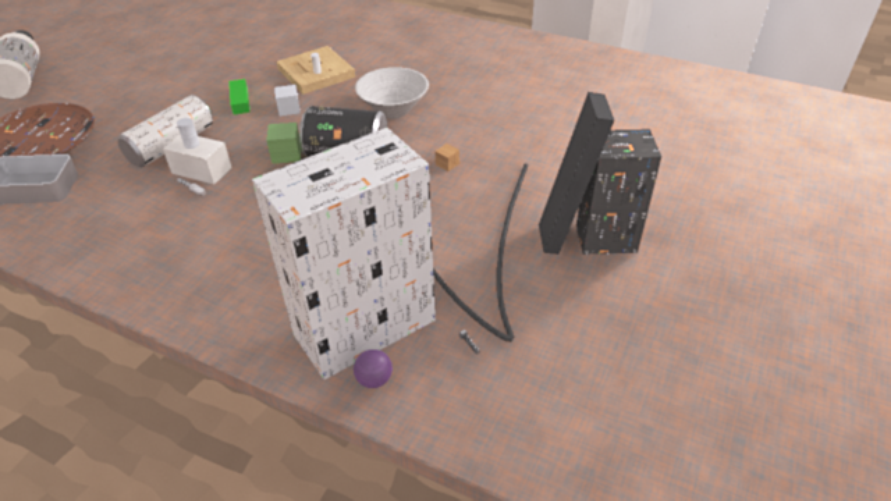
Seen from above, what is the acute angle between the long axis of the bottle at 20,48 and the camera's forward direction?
About 15 deg.
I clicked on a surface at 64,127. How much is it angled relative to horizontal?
About 0 deg.
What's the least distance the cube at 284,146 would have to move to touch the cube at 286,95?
About 87 millimeters.
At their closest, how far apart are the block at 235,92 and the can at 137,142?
About 42 millimeters.
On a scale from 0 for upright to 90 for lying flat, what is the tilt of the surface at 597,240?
About 0 deg.
